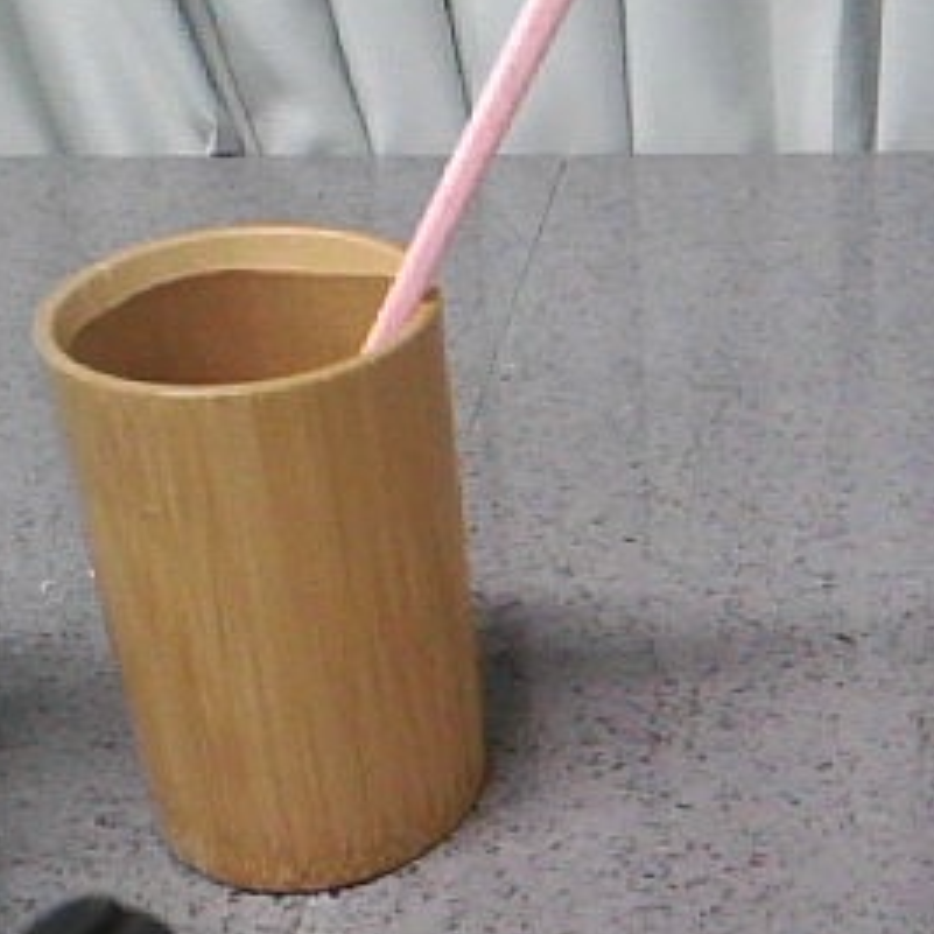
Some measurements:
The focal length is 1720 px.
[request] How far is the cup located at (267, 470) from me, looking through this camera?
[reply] Maybe 13.2 inches.
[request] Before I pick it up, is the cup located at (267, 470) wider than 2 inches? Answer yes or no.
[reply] yes
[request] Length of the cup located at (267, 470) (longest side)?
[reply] Maybe 5.9 inches.
